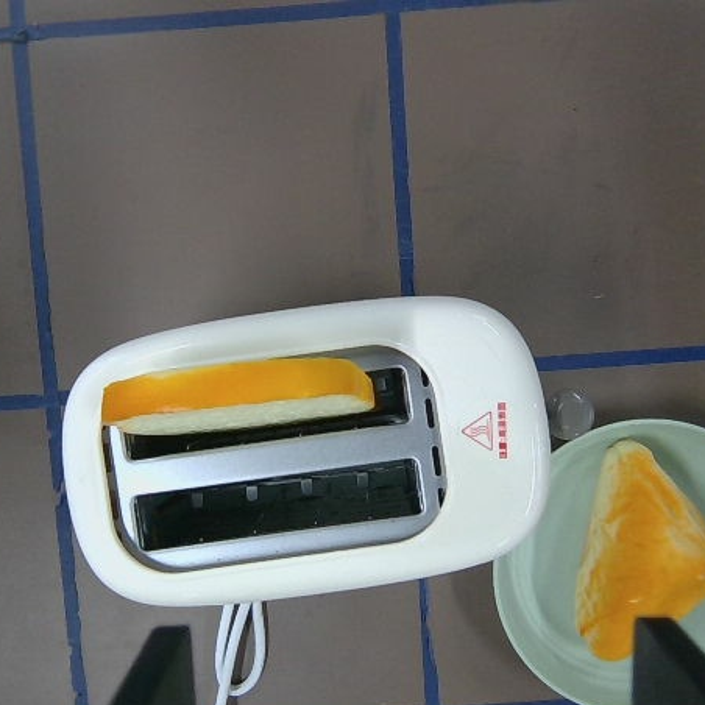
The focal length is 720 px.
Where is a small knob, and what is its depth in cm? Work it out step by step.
Location: (570, 412)
Edges: (568, 390), (574, 438)
Span in the image = sqrt((574 - 568)^2 + (438 - 390)^2) = 48 px
Physical span ≈ 2.3 cm
Depth = focal length * physical span / span in the image = 720 * 2.3 / 48 = 34.5 cm
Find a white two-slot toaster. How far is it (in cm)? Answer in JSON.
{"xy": [322, 538], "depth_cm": 32.5}
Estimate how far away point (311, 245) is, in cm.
47.4
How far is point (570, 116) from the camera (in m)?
0.47
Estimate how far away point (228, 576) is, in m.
0.32
